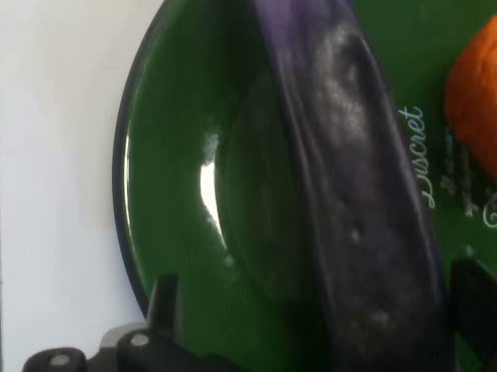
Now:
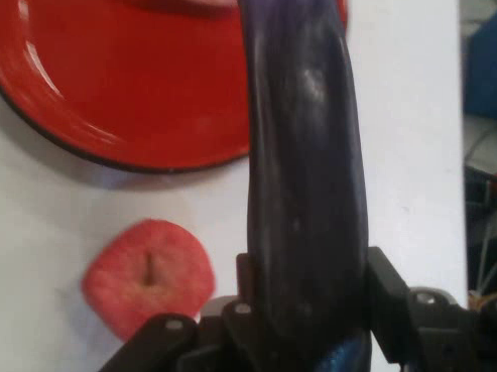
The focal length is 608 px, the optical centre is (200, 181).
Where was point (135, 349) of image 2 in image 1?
on the gripper
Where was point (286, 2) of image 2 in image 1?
moved
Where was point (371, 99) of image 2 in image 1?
out of view
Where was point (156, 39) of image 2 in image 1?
out of view
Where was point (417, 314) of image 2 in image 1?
on the gripper
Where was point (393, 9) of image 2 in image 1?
out of view
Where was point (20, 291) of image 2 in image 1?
out of view
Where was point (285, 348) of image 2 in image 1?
on the gripper
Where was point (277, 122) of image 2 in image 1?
moved
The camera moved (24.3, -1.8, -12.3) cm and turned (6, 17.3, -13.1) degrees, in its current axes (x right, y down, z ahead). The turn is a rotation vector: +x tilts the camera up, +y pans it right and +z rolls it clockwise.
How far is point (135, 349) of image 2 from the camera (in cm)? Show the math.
Same point in image 1: it moves with the camera, so can't triangulate
Depth by eye: about 12.4 cm
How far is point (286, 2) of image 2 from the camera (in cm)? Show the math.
Same point in image 1: it moved, so can't triangulate
Depth by eye: about 16.5 cm
